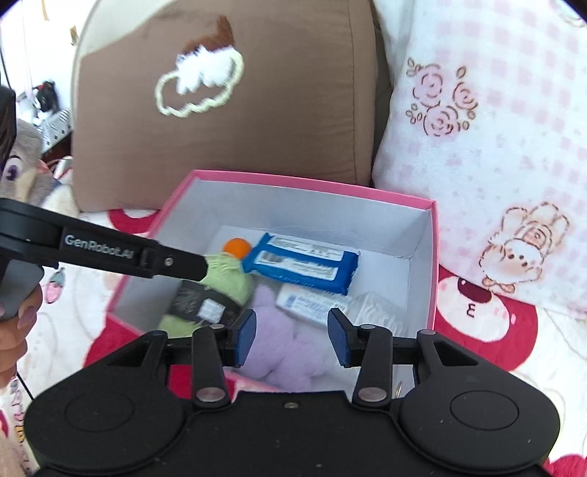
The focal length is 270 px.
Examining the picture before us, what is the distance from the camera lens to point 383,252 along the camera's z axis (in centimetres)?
33.6

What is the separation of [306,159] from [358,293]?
0.165 meters

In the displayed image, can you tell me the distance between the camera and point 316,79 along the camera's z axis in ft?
0.739

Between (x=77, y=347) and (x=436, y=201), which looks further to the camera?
(x=77, y=347)

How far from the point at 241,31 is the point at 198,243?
27.6cm

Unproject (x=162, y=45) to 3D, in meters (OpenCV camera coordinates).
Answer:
(-0.186, -0.300, 0.275)

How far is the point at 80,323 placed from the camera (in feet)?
1.107

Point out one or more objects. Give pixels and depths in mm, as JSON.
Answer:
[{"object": "white tube", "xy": [308, 302], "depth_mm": 295}, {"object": "brown cushion", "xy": [238, 110], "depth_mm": 263}, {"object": "green yarn skein", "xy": [220, 282], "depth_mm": 270}, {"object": "blue wipes packet", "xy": [301, 262], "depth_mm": 308}, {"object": "purple plush", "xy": [290, 352], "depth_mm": 260}, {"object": "pink box", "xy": [434, 257], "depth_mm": 212}]

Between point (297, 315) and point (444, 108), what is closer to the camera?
point (444, 108)

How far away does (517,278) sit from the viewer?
0.253 meters

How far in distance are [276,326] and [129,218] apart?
375mm

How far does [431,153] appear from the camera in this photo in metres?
0.230

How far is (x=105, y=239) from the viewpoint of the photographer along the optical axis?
100 mm

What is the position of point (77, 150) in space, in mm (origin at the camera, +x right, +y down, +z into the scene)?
(-451, -220, 415)

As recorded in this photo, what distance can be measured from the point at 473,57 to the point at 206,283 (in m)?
0.333

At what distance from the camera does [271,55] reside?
0.219 metres

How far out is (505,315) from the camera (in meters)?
0.262
